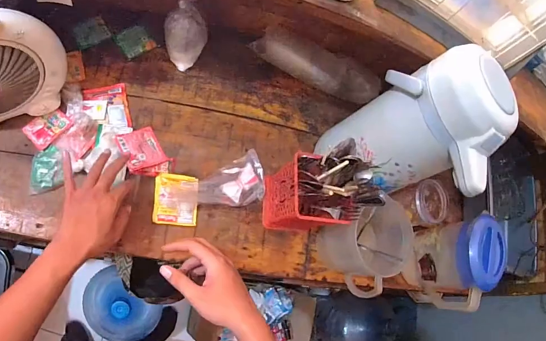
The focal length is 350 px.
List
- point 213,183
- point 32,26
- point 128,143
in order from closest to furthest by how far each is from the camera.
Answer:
point 32,26, point 128,143, point 213,183

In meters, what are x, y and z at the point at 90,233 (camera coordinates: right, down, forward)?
(-0.237, 0.081, 0.402)

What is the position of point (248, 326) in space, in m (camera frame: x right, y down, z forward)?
(-0.024, 0.191, 0.396)

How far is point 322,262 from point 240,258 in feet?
0.549

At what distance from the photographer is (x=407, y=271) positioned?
71.4cm

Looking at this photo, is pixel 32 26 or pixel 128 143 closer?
pixel 32 26

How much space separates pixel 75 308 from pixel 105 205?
1.110 metres

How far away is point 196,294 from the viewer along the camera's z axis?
1.335 feet

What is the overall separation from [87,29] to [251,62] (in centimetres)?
35.4

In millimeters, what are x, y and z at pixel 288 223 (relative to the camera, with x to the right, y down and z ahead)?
(30, 100, 663)

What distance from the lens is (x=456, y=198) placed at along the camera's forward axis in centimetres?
86.8

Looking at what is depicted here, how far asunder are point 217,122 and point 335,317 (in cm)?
98.7

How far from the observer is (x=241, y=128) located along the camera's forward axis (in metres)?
0.664

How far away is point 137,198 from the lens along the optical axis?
55.8cm

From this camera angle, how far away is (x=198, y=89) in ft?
2.146

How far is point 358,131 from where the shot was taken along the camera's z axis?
564mm

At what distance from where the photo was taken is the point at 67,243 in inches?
14.81

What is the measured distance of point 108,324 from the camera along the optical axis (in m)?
0.993

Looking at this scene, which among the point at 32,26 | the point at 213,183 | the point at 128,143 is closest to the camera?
the point at 32,26

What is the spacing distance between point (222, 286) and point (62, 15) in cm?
62.9

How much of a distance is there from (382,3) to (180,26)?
1.154 ft
